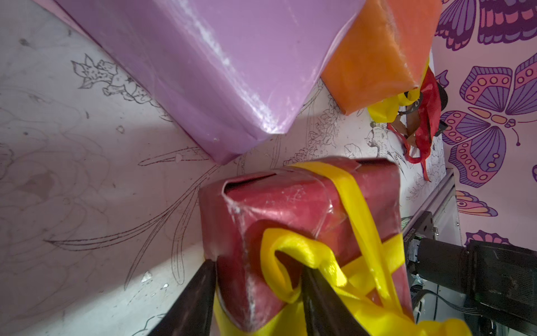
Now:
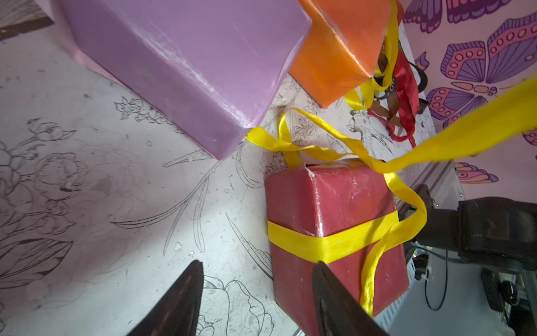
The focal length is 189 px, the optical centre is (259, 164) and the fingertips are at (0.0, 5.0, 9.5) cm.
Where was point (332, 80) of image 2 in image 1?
[366, 83]
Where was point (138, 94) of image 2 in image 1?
[111, 55]
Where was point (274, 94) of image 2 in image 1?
[312, 87]
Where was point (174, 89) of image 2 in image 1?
[165, 53]
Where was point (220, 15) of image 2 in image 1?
out of view
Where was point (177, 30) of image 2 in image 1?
out of view
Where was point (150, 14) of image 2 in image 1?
out of view
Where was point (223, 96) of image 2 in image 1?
[241, 77]
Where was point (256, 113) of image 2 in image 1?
[288, 112]
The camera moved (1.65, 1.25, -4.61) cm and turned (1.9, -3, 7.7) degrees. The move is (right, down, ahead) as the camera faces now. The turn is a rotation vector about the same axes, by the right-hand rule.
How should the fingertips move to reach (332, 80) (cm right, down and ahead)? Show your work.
Same point in image 1: (366, 83)
Lens distortion: small
Without the rotation = (366, 83) rotated by (-1.9, 3, -7.7) degrees = (366, 74)
Parallax in x = 366 - 332 = 34 px
Pixels from centre = 366 - 259 = 107 px
Depth = (focal length * move right - pixels from centre * move ahead) / parallax = (189 * 1.65 - 107 * (-4.61)) / 34 = (311.85 - (-493.27)) / 34 = 805.12 / 34 = 23.7 cm
Right of the camera ~ 9.2 cm
Down from the camera ~ -9.9 cm
Offset = (right, down, depth) - fingertips = (9.2, -9.9, 23.7) - (0.0, 5.0, 9.5) = (9.2, -14.9, 14.2) cm
If I closed now, would that point be between the fingertips? no
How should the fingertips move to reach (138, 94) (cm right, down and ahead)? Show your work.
Same point in image 1: (111, 55)
Lens distortion: small
Without the rotation = (111, 55) rotated by (-1.9, 3, -7.7) degrees = (117, 86)
Parallax in x = 117 - 138 = -21 px
Pixels from centre = 117 - 259 = -142 px
Depth = (focal length * move right - pixels from centre * move ahead) / parallax = (189 * 1.65 - (-142) * (-4.61)) / (-21) = (311.85 - 654.62) / (-21) = -342.77 / (-21) = 16.3 cm
Right of the camera ~ -10.4 cm
Down from the camera ~ -5.7 cm
Offset = (right, down, depth) - fingertips = (-10.4, -5.7, 16.3) - (0.0, 5.0, 9.5) = (-10.4, -10.7, 6.8) cm
If I closed now, would that point be between the fingertips? no
